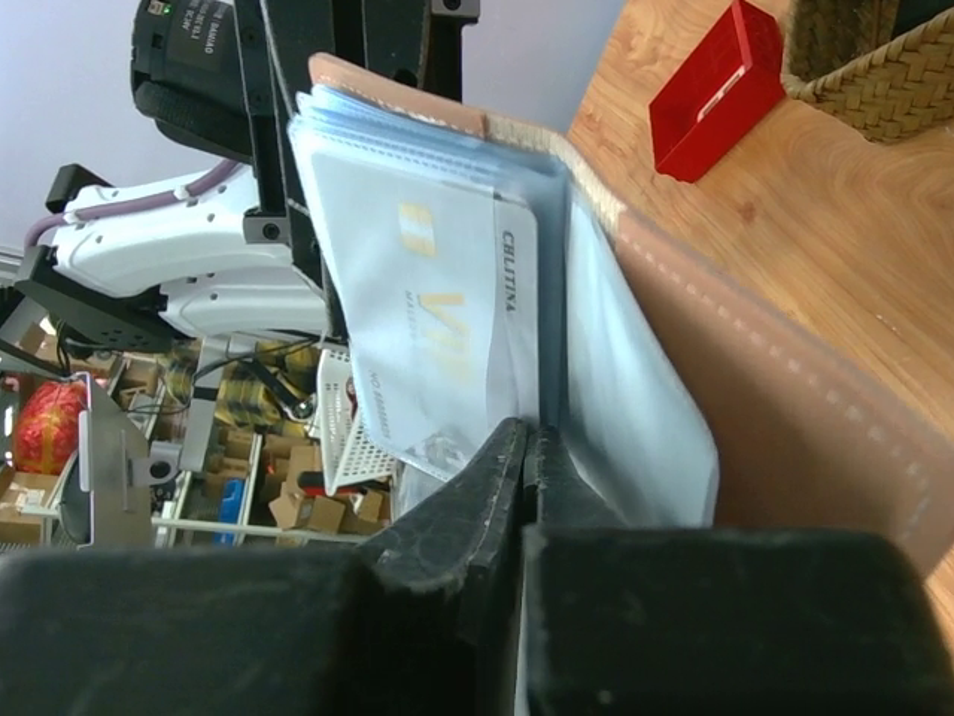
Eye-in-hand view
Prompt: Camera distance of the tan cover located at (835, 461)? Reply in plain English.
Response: Somewhere near 8.1 centimeters.

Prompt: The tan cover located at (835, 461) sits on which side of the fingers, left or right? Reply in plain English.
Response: For the tan cover located at (835, 461), it's right.

